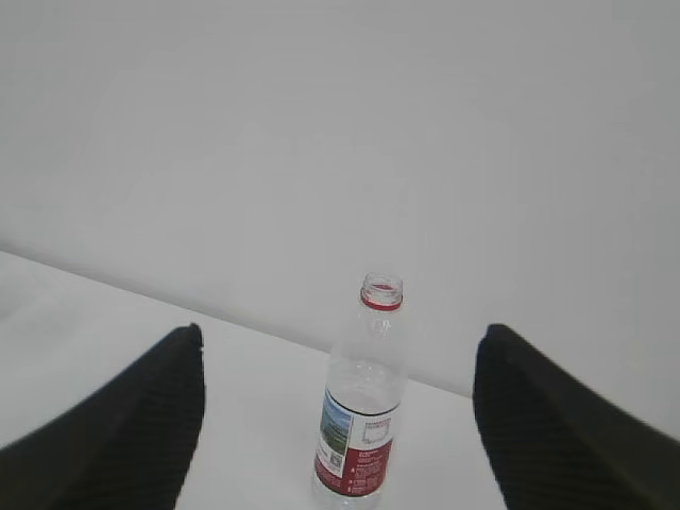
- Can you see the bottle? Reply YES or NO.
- YES
